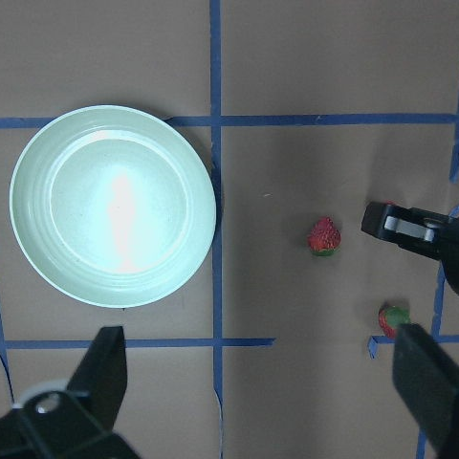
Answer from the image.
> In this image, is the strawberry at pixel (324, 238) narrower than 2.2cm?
No.
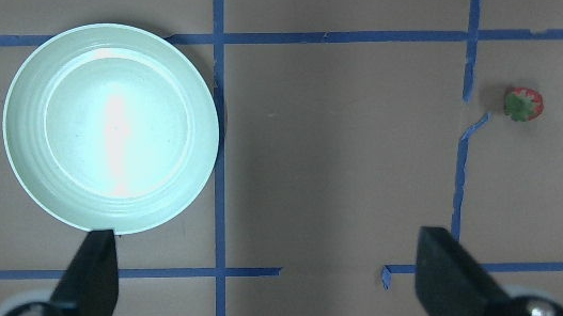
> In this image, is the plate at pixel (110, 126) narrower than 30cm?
Yes.
